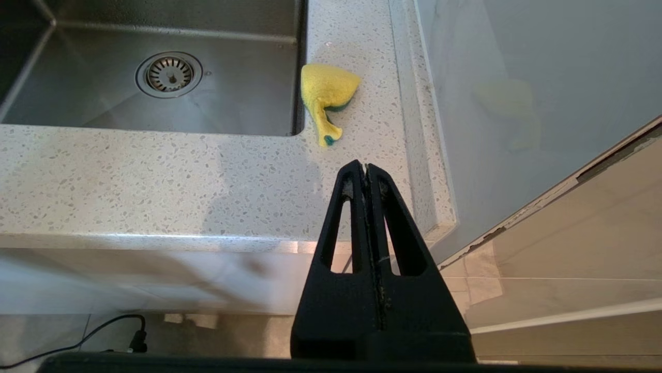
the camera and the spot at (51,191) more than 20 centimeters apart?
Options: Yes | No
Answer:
Yes
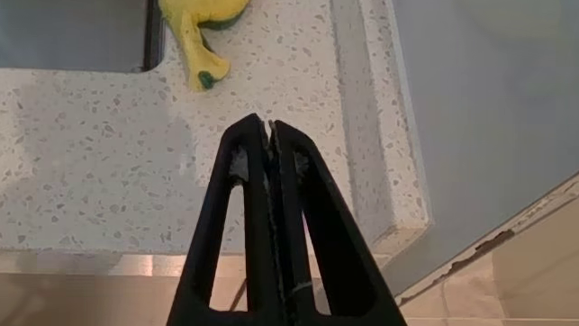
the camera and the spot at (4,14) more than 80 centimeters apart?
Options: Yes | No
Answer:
No
